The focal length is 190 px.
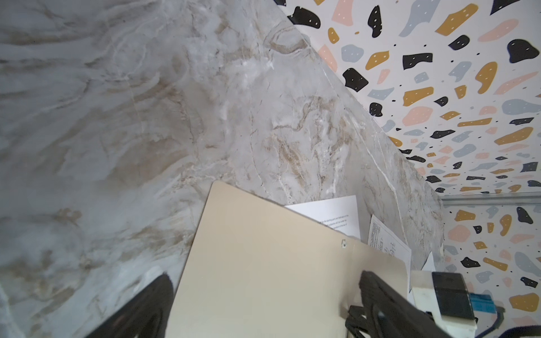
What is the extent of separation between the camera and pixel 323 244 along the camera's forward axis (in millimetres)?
277

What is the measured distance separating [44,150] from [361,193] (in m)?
0.401

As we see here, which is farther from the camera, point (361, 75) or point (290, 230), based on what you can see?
point (361, 75)

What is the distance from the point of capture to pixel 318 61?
31.9 cm

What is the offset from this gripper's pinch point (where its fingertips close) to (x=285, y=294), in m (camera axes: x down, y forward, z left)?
(0.081, 0.133, -0.024)

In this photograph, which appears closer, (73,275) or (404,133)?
(73,275)

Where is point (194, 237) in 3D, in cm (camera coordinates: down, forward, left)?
(5.1, 17.4, 6.6)

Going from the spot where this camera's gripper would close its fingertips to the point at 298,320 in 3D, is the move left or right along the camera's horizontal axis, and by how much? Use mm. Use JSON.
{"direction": "right", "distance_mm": 40}

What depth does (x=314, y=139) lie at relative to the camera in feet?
0.960

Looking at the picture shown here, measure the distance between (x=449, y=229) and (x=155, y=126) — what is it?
0.964 m

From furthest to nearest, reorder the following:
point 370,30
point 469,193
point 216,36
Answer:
point 469,193
point 370,30
point 216,36

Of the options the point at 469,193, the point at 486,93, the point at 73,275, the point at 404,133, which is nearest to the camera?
the point at 73,275

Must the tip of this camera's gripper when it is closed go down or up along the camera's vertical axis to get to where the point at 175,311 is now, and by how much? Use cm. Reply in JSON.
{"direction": "down", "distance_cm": 5.4}

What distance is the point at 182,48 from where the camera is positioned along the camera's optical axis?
0.611 feet

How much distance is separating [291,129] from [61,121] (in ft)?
0.726

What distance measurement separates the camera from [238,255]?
0.197 metres

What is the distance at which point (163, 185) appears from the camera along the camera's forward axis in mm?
164

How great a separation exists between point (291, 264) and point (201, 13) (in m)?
0.286

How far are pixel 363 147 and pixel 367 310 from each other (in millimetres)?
349

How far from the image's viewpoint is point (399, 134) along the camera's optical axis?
494mm

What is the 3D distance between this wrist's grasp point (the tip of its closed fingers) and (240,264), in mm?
112

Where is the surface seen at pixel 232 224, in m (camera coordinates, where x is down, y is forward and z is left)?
(0.046, 0.196, 0.036)

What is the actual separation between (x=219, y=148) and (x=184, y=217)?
0.232 ft

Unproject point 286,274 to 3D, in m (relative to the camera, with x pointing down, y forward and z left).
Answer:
(0.111, 0.231, -0.025)

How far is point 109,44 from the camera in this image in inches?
5.98

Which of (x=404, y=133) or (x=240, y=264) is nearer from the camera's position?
(x=240, y=264)

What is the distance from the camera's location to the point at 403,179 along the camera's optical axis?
49.0 cm
